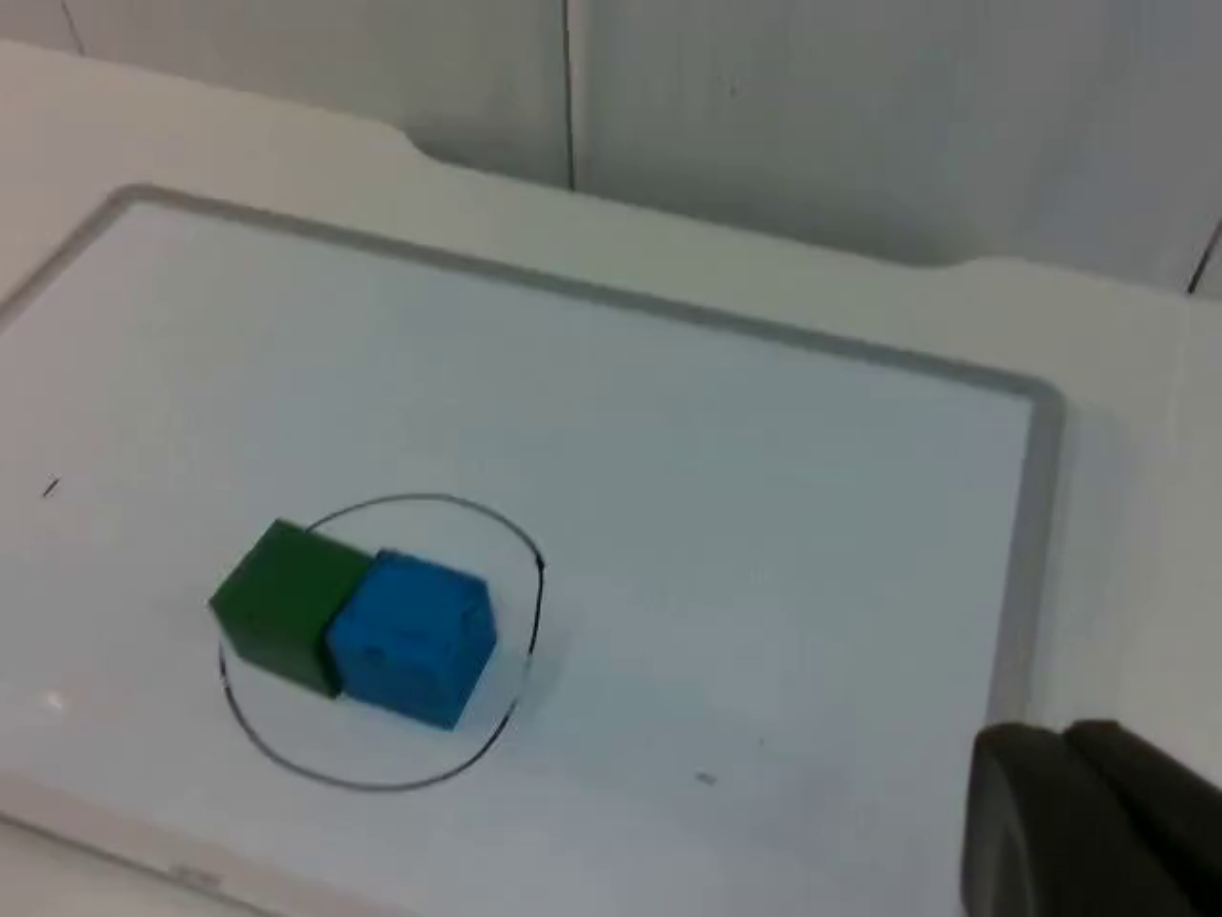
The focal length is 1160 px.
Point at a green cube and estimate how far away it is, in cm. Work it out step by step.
Position in the image: (277, 602)
Edge pixels: (265, 669), (319, 536)
Span in pixels = sqrt((319 - 265)**2 + (669 - 536)**2) = 144 px
Actual span ~ 6.0 cm
Depth = focal length * actual span / span in pixels = 1160 * 6.0 / 144 = 48.3 cm
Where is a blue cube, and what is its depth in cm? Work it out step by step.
Position in the image: (413, 635)
Edge pixels: (339, 613), (485, 660)
Span in pixels = sqrt((485 - 339)**2 + (660 - 613)**2) = 153 px
Actual span ~ 6.5 cm
Depth = focal length * actual span / span in pixels = 1160 * 6.5 / 153 = 49.3 cm
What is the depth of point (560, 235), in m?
0.713
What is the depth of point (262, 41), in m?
0.790
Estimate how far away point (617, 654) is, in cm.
50.7
